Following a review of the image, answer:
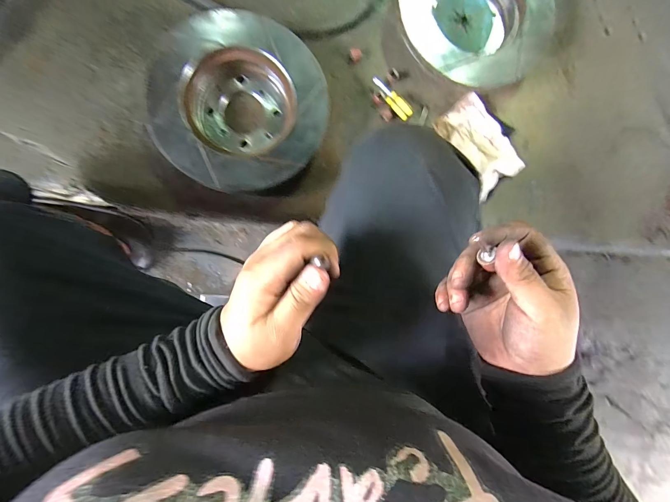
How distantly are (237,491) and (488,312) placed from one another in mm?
208

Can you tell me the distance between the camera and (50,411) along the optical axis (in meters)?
0.206

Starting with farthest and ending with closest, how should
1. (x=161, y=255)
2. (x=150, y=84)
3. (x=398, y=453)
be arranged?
(x=161, y=255) > (x=150, y=84) > (x=398, y=453)

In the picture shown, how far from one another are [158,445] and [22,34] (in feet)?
2.070

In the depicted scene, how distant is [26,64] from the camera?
0.468 m

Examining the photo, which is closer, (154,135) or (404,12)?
(154,135)

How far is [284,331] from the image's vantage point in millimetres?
208

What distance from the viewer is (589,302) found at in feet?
2.775

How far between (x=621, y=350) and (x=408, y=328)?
0.912 metres

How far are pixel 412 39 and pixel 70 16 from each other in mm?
521

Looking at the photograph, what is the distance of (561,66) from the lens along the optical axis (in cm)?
57.1

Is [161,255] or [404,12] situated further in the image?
[161,255]

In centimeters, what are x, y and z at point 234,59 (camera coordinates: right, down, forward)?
(-15.1, -28.8, 48.3)

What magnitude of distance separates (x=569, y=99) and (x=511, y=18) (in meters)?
0.179

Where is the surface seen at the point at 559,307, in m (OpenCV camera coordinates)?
(0.143, 0.036, 0.204)

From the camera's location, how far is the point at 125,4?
1.587ft

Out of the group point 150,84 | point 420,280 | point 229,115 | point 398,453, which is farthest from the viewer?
point 229,115

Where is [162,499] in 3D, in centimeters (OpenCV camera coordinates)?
(-6.9, 10.0, 12.9)

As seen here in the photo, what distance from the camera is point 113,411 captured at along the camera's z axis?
0.211 metres

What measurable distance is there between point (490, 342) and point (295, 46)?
465 millimetres

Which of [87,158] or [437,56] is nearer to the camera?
[87,158]

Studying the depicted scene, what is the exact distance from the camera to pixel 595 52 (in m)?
0.581

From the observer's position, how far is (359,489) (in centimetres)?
13.9
